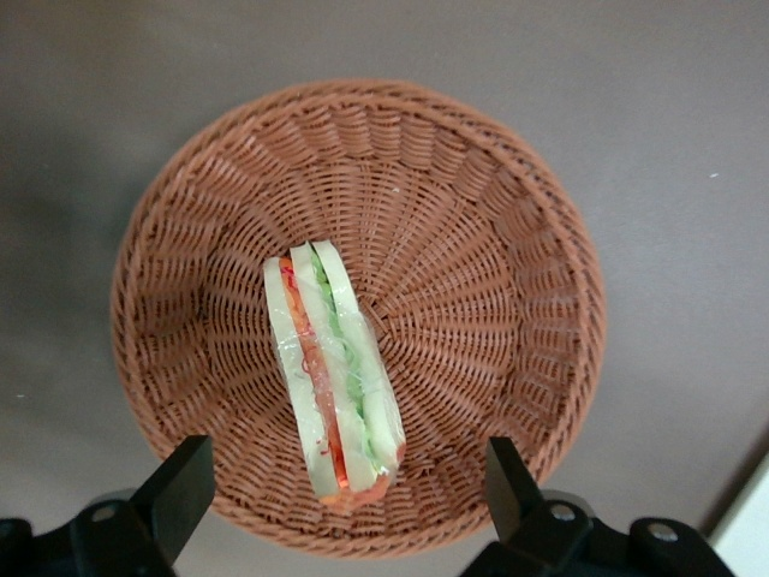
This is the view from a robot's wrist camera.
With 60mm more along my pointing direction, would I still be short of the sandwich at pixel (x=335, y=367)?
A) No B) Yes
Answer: B)
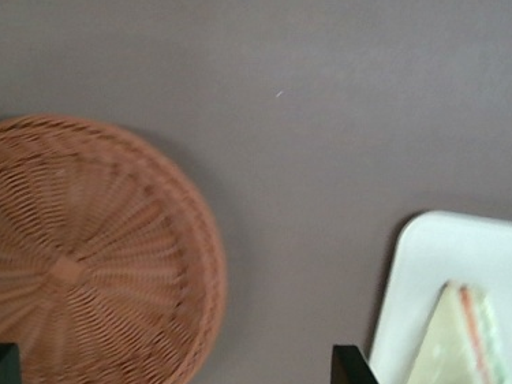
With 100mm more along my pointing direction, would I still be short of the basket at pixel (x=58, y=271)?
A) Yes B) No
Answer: A)
